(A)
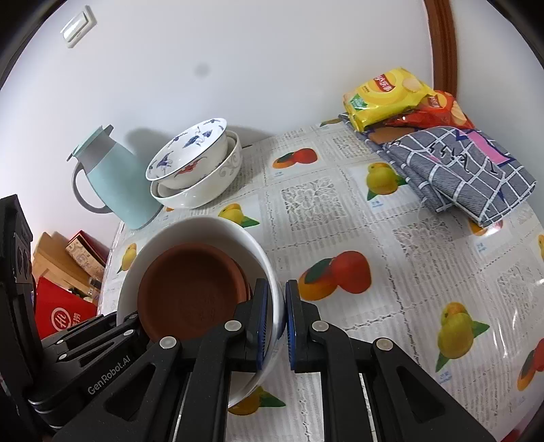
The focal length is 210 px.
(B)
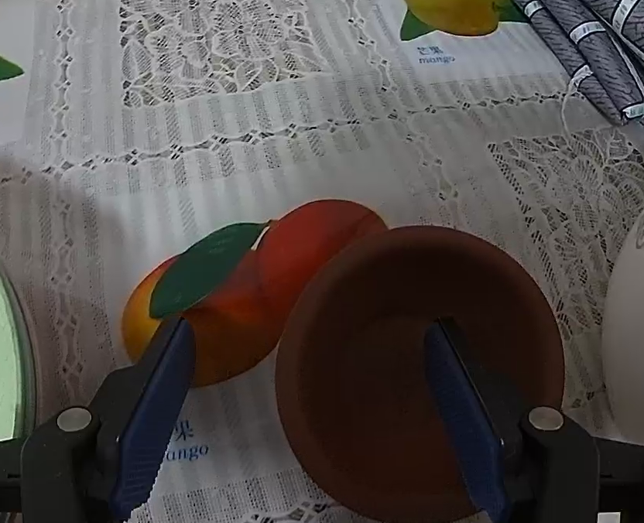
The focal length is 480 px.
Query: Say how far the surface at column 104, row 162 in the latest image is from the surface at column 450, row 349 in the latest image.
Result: It's about 11.9 centimeters.
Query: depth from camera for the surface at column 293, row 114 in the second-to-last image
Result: Close to 42.1 centimeters.
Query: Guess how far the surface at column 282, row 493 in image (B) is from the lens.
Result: The depth is 11.7 centimeters.
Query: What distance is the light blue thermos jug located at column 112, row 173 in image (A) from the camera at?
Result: Maybe 30.5 centimeters.
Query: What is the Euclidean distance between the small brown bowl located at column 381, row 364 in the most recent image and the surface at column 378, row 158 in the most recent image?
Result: Best guess: 7.1 centimeters.
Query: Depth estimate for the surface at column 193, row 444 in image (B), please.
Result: It's roughly 11.9 centimeters from the lens.
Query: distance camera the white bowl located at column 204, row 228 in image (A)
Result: Somewhere near 13.7 centimeters.
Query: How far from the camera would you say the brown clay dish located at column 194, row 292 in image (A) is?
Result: Its depth is about 12.4 centimeters.
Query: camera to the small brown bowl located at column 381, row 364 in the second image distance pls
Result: Close to 12.2 centimeters.
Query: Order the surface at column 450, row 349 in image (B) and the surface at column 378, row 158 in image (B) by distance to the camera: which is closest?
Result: The surface at column 450, row 349 in image (B).
